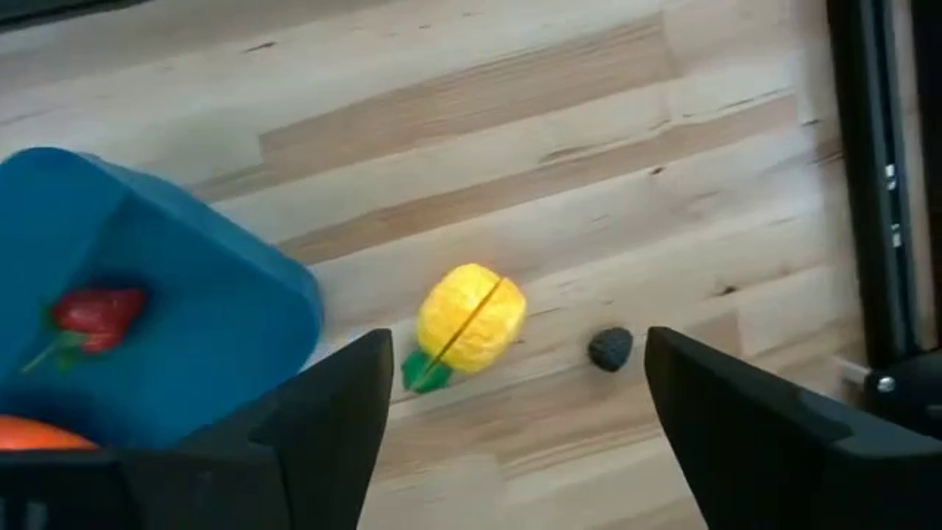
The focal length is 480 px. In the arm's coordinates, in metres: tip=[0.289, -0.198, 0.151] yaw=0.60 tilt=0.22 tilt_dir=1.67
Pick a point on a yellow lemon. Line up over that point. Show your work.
Yellow lemon: at (470, 320)
Going straight down, the gripper lands at: (468, 250)
Error right in the picture ≈ -0.003 m
Error up in the picture ≈ -0.027 m
Picture right, in the arm's axes = (cos(yaw), sin(yaw)) = (cos(0.60), sin(0.60)) = (0.825, 0.565)
Picture up, in the arm's axes = (-sin(yaw), cos(yaw)) = (-0.565, 0.825)
Move = error right × picture right + error up × picture up = -0.003 × (0.825, 0.565) + (-0.027) × (-0.565, 0.825) = (0.013, -0.024) m
Goal = tip + move = (0.289, -0.198) + (0.013, -0.024) = (0.302, -0.222) m
Length of the move = √(0.013² + (-0.024)²) = 0.027 m
Lined up before the move (within 0.02 m)? 0.027 ≥ 0.02, so no
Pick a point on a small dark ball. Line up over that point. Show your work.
Small dark ball: at (611, 349)
Going straight down, the gripper lands at: (468, 250)
Error right in the picture ≈ 0.079 m
Error up in the picture ≈ -0.056 m
Picture right, in the arm's axes = (cos(yaw), sin(yaw)) = (cos(0.60), sin(0.60)) = (0.825, 0.565)
Picture up, in the arm's axes = (-sin(yaw), cos(yaw)) = (-0.565, 0.825)
Move = error right × picture right + error up × picture up = 0.079 × (0.825, 0.565) + (-0.056) × (-0.565, 0.825) = (0.097, -0.002) m
Goal = tip + move = (0.289, -0.198) + (0.097, -0.002) = (0.386, -0.200) m
Length of the move = √(0.097² + (-0.002)²) = 0.097 m
Lined up before the move (within 0.02 m)? 0.097 ≥ 0.02, so no
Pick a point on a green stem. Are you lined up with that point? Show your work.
Green stem: at (69, 339)
Going straight down, the gripper lands at: (468, 250)
Error right in the picture ≈ -0.182 m
Error up in the picture ≈ -0.032 m
Picture right, in the arm's axes = (cos(yaw), sin(yaw)) = (cos(0.60), sin(0.60)) = (0.825, 0.565)
Picture up, in the arm's axes = (-sin(yaw), cos(yaw)) = (-0.565, 0.825)
Move = error right × picture right + error up × picture up = -0.182 × (0.825, 0.565) + (-0.032) × (-0.565, 0.825) = (-0.132, -0.129) m
Goal = tip + move = (0.289, -0.198) + (-0.132, -0.129) = (0.157, -0.327) m
Length of the move = √((-0.132)² + (-0.129)²) = 0.185 m
Lined up (within 0.02 m)? 0.185 ≥ 0.02, so no
